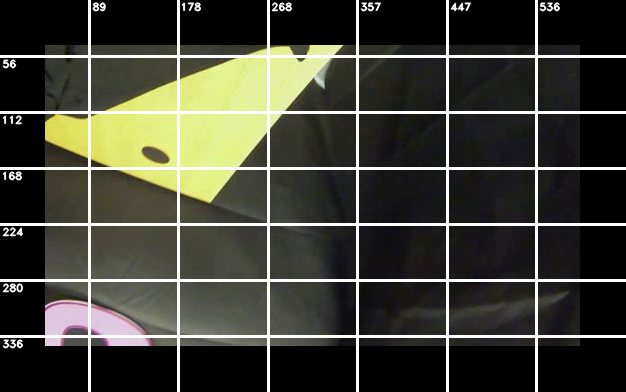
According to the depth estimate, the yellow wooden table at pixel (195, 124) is 33 centimeters from the camera.
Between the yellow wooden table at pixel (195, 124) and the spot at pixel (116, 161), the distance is 28 centimeters.
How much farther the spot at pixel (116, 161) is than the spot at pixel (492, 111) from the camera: 8 centimeters.
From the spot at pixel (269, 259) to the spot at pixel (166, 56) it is 56 centimeters.
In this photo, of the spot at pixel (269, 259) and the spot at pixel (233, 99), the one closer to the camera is the spot at pixel (233, 99).
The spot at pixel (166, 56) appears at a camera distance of 22 centimeters.
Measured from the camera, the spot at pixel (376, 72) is 69 centimeters away.
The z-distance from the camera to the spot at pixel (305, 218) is 77 centimeters.
